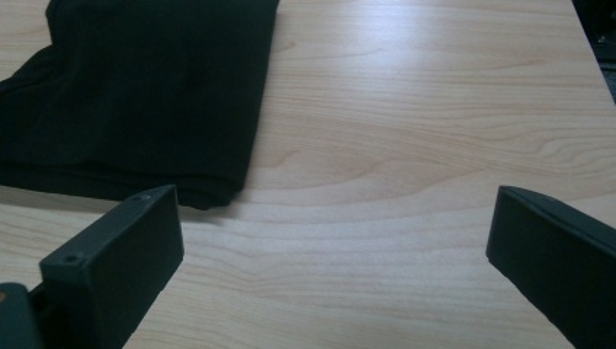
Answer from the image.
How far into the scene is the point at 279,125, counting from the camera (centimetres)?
20.2 cm
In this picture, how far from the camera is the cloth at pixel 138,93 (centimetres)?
19.0 cm
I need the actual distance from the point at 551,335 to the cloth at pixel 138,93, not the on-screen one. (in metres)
0.249 m
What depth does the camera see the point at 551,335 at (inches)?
5.6 in
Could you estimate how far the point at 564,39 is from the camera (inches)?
9.1 in
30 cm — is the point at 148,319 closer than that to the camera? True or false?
true
